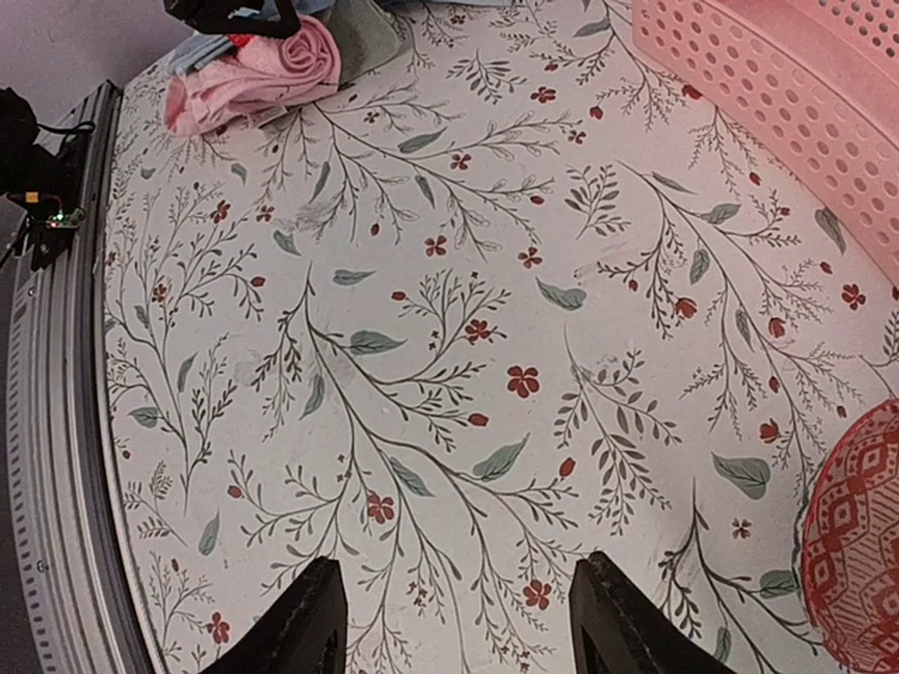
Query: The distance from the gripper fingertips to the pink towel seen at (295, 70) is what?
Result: 341 millimeters away.
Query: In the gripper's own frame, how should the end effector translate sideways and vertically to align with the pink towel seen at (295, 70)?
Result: Move the gripper 114 millimeters to the left and 133 millimeters up.
